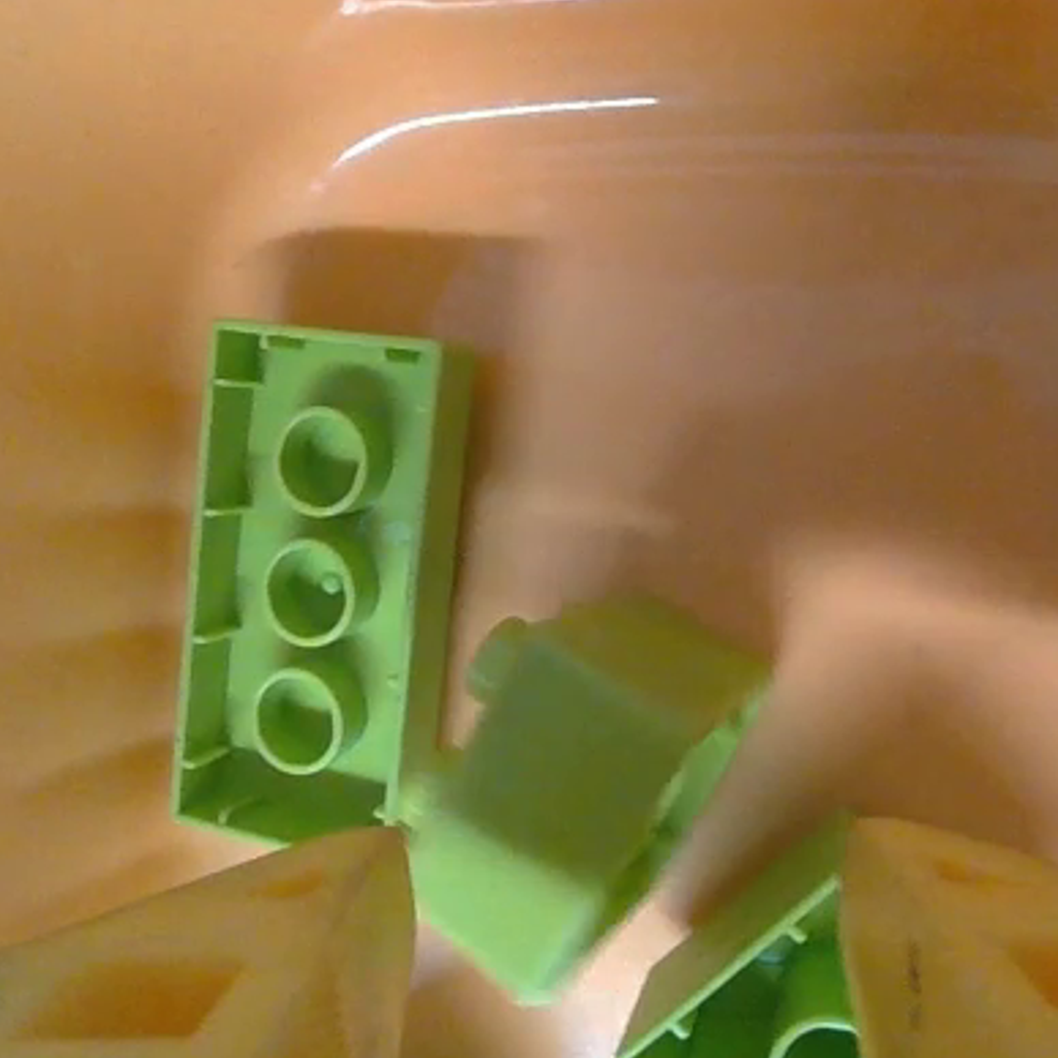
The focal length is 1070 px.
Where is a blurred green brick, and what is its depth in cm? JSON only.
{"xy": [565, 778], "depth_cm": 9.9}
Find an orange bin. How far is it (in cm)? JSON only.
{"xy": [1043, 140], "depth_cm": 11.2}
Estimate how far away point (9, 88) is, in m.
0.101
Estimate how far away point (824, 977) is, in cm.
10.6
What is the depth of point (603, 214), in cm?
12.6
